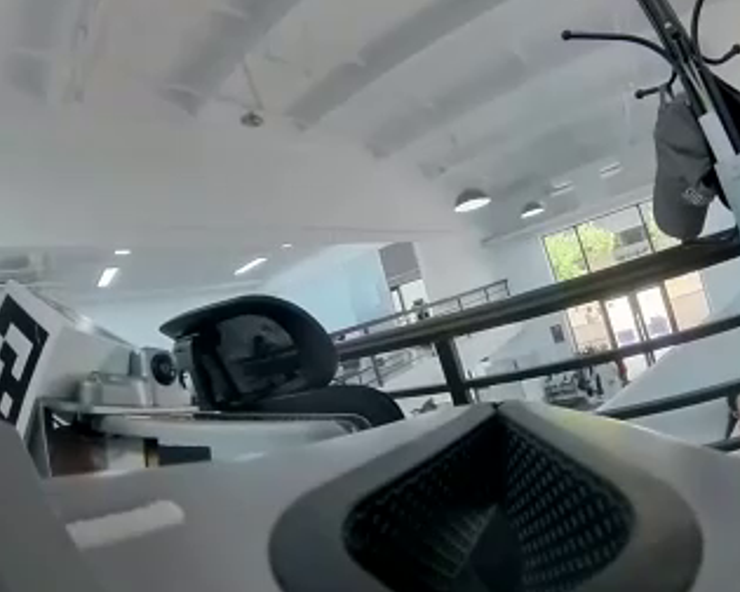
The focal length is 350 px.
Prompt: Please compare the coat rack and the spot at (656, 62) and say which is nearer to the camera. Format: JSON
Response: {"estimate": "coat rack"}

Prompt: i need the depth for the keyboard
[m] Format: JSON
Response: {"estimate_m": null}

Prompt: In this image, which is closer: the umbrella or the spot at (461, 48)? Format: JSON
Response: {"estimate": null}

